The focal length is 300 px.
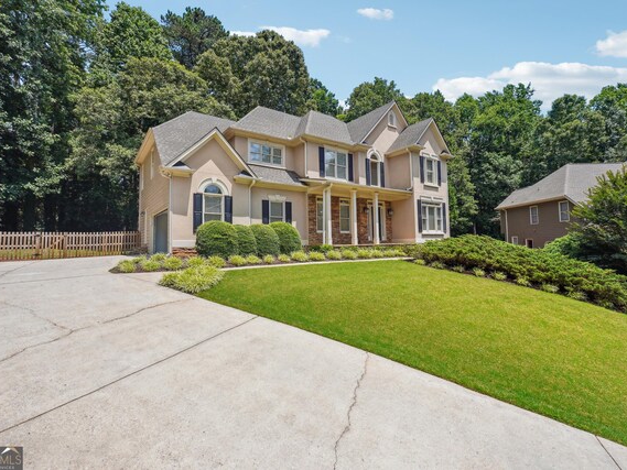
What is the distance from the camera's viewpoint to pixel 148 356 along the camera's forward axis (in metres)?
3.75

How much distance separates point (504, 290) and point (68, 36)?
112 feet

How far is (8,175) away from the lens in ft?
64.4

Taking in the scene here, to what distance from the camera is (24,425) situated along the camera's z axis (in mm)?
2401

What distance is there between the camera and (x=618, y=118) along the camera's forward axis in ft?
105

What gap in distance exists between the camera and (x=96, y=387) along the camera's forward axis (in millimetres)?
2999

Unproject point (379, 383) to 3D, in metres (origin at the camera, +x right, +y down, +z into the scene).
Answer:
(0.77, 1.74, 3.53)

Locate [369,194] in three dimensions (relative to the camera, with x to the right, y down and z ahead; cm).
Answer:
(341, -249, 1853)

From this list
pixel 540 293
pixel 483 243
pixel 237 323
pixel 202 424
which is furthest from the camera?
pixel 483 243

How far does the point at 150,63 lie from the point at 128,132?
5.39m

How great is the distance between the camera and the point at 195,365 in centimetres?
357

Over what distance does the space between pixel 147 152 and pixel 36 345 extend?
1495 centimetres

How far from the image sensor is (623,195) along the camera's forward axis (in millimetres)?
10671

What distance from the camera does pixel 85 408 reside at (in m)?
2.67

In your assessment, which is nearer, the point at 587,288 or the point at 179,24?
the point at 587,288

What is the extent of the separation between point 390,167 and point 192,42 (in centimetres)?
3304

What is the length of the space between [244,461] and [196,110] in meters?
23.9

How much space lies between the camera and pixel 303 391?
3.24m

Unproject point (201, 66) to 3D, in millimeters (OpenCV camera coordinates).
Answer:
(-11061, -16522, 29246)

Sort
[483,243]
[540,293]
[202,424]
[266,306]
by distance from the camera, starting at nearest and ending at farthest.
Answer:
[202,424] < [266,306] < [540,293] < [483,243]

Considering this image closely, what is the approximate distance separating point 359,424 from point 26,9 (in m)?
31.3

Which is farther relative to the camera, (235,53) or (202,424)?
(235,53)

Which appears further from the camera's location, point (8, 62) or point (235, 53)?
point (235, 53)
